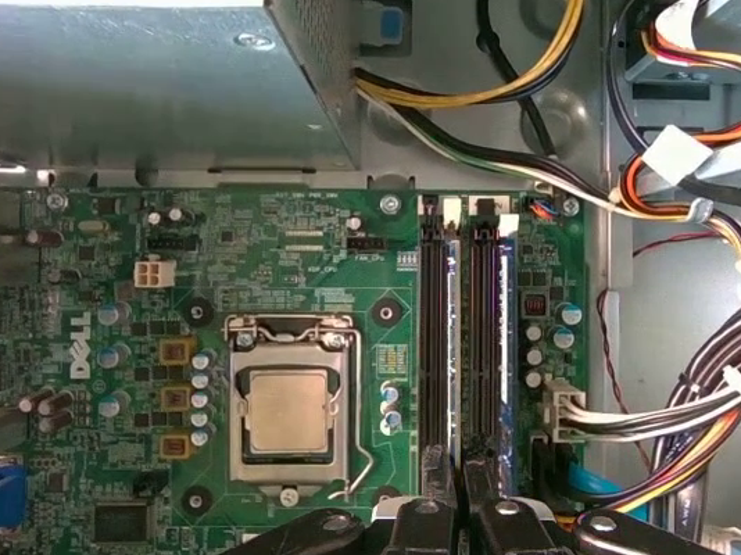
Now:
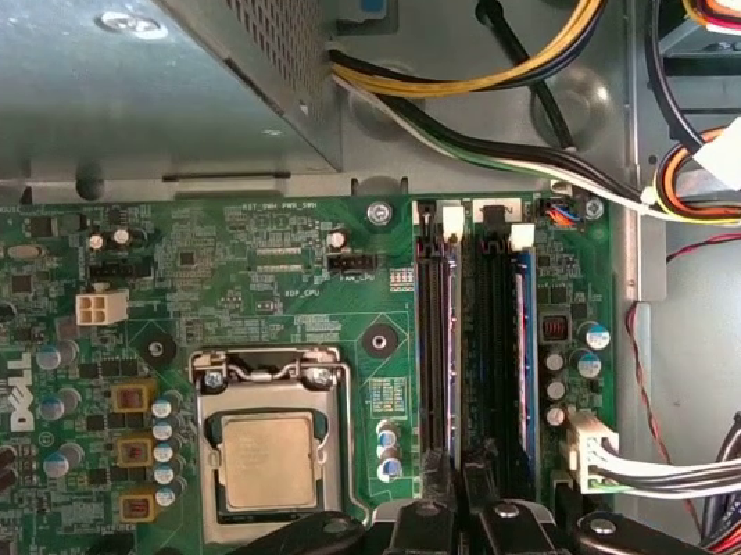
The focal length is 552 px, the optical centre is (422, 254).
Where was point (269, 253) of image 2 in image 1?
[296, 234]
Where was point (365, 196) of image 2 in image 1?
[379, 189]
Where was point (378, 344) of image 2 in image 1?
[385, 315]
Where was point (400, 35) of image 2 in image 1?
[412, 57]
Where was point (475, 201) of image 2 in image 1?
[470, 197]
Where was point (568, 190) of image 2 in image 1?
[549, 190]
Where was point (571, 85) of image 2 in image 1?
[555, 104]
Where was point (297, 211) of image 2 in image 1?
[321, 200]
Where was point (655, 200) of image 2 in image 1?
[620, 199]
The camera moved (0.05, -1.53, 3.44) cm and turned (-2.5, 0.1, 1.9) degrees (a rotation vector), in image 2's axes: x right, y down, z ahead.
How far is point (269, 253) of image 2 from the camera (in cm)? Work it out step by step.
In image 1: (296, 234)
Lens distortion: small
Corrected for the turn = (296, 234) rotated by (2.5, -0.1, -1.9) degrees = (294, 214)
Parallax in y = 214 - 253 = -39 px
Pixels from centre = 214 - 254 = -40 px
Depth = (focal length * move down - pixels from centre * move ahead) / parallax = (552 * (-1.53) - (-40) * 3.44) / (-39) = (-844.56 - (-137.6)) / (-39) = -706.96 / (-39) = 18.1 cm
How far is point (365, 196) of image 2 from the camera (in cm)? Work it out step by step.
In image 1: (379, 189)
Lens distortion: small
Corrected for the turn = (379, 189) rotated by (2.5, -0.1, -1.9) degrees = (375, 166)
Parallax in y = 166 - 196 = -30 px
Pixels from centre = 166 - 254 = -88 px
Depth = (focal length * move down - pixels from centre * move ahead) / parallax = (552 * (-1.53) - (-88) * 3.44) / (-30) = (-844.56 - (-302.72)) / (-30) = -541.84 / (-30) = 18.1 cm
